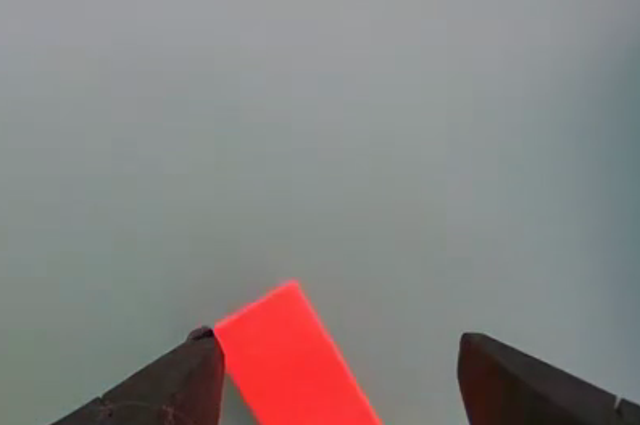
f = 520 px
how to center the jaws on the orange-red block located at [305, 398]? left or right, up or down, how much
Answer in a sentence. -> In the wrist camera view, aligning the jaws with the orange-red block located at [305, 398] takes a move of 0.8 cm to the left and 2.6 cm down.
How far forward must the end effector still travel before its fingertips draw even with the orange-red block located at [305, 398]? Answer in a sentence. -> Depth-wise, along the approach, the orange-red block located at [305, 398] lies in front of the fingers by 2.1 cm.
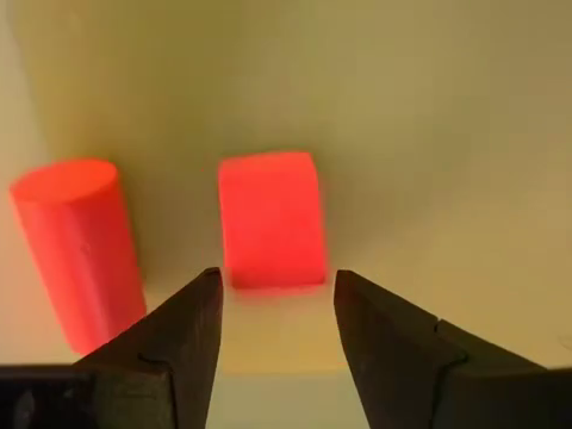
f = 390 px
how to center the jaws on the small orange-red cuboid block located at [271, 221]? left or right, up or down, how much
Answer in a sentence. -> In the wrist camera view, aligning the jaws with the small orange-red cuboid block located at [271, 221] takes a move of 0.3 cm to the left and 1.9 cm up.
